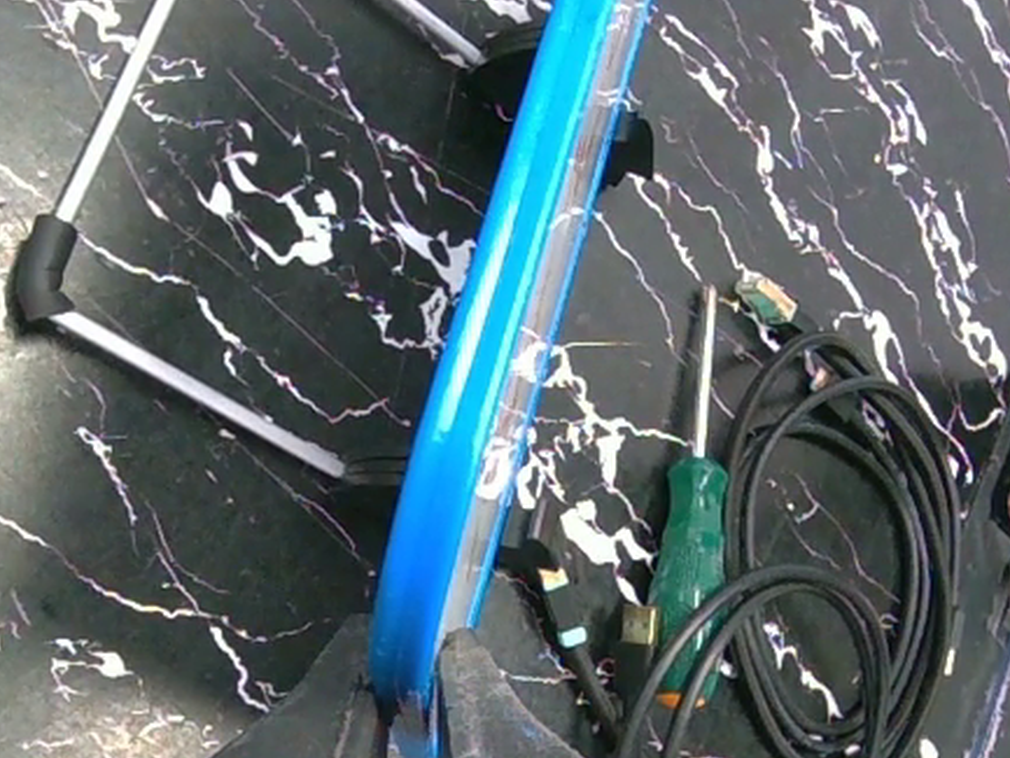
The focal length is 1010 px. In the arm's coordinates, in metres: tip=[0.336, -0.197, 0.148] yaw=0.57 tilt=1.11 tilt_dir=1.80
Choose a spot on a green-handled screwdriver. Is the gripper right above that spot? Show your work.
Green-handled screwdriver: pixel (686, 584)
Going straight down, the gripper lands at: (127, 642)
Gap right in the image ≈ 0.188 m
Gap up in the image ≈ 0.021 m
Image right, in the arm's axes = (cos(yaw), sin(yaw)) = (cos(0.57), sin(0.57)) = (0.842, 0.540)
Image up, in the arm's axes = (-sin(yaw), cos(yaw)) = (-0.540, 0.842)
Move = gap right · image right + gap up · image up = 0.188 · (0.842, 0.540) + 0.021 · (-0.540, 0.842) = (0.147, 0.119) m
New position = tip + move = (0.336, -0.197) + (0.147, 0.119) = (0.483, -0.078) m
Distance to move = √(0.147² + 0.119²) = 0.189 m
Lined up (within 0.02 m)? 0.189 ≥ 0.02, so no
